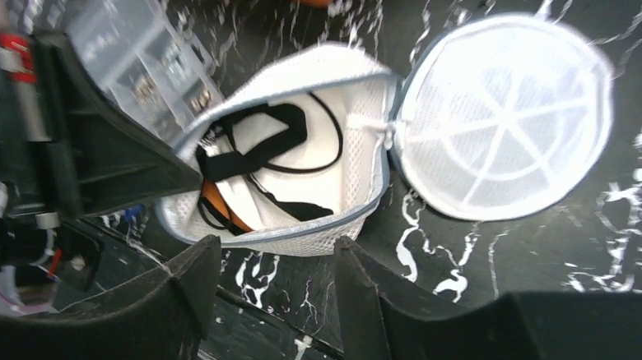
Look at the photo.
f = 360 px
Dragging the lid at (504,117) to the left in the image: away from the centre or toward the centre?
toward the centre
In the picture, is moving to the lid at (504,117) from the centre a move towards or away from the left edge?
away from
